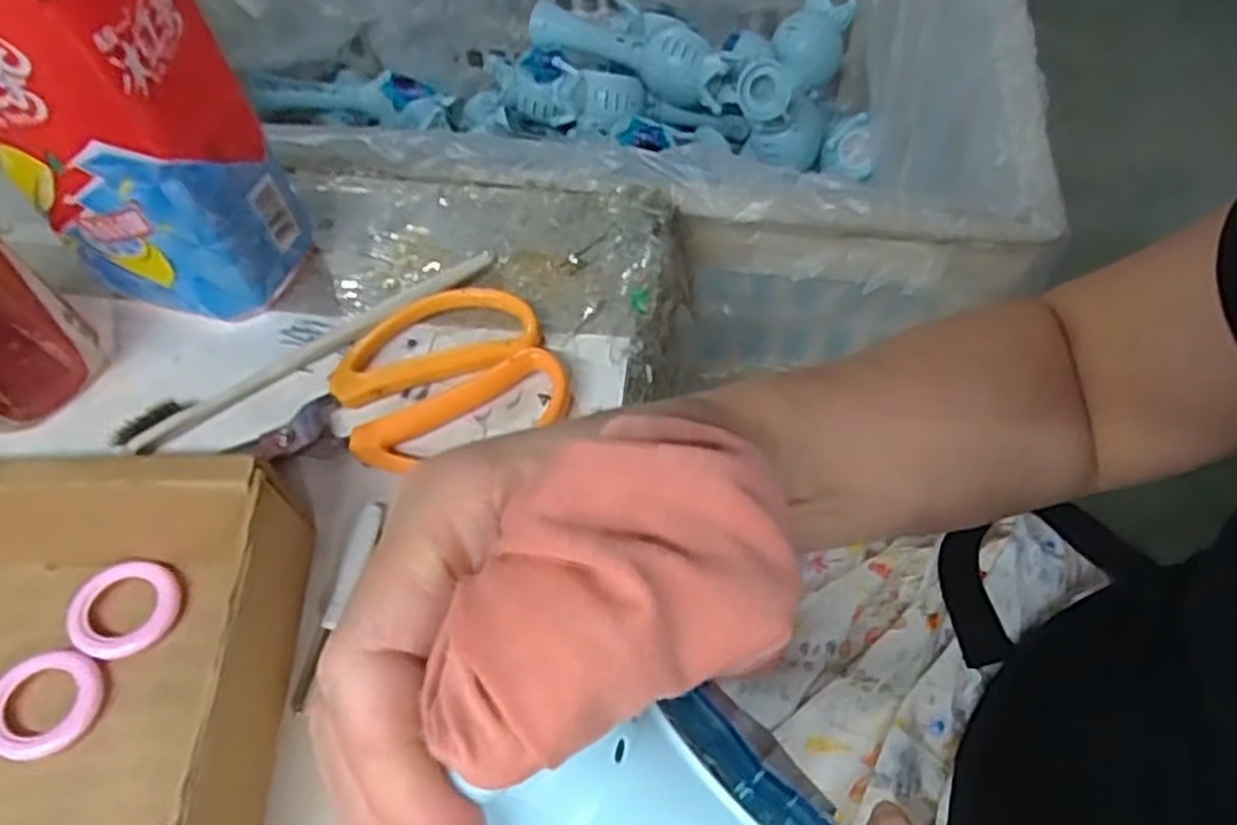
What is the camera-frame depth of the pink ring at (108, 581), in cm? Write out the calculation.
Edge pixels: (66, 609), (182, 609)
True size parallel to the image plane ~ 4.3 cm
Apparent size = 182 - 66 = 116 px
Focal length ~ 820 px
Depth = focal length * true size / apparent size = 820 * 4.3 / 116 = 30.4 cm
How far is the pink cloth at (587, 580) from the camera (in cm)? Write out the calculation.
Edge pixels: (420, 724), (792, 543)
True size parallel to the image plane ~ 7.7 cm
Apparent size = sqrt((792 - 420)**2 + (724 - 543)**2) = 414 px
Depth = focal length * true size / apparent size = 820 * 7.7 / 414 = 15.3 cm
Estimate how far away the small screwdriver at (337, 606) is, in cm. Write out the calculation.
Edge pixels: (384, 502), (292, 707)
True size parallel to the image plane ~ 8.8 cm
Apparent size = sqrt((384 - 292)**2 + (707 - 502)**2) = 225 px
Depth = focal length * true size / apparent size = 820 * 8.8 / 225 = 32.1 cm
